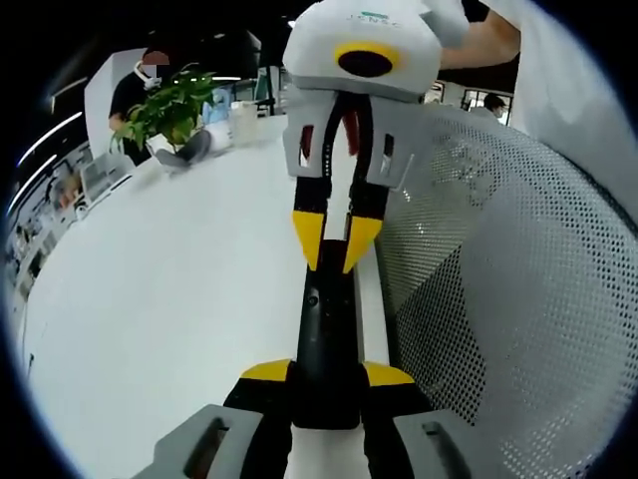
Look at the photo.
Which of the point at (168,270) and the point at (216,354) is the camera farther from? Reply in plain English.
Measured from the camera, the farther of the point at (168,270) and the point at (216,354) is the point at (168,270).

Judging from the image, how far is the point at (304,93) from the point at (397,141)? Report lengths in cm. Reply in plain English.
The Euclidean distance from the point at (304,93) to the point at (397,141) measures 7 cm.

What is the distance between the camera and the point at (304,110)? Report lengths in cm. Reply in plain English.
The camera depth at the point at (304,110) is 11 cm.

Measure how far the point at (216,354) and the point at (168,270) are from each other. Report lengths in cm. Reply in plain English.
The segment joining the point at (216,354) and the point at (168,270) has a length of 12 cm.

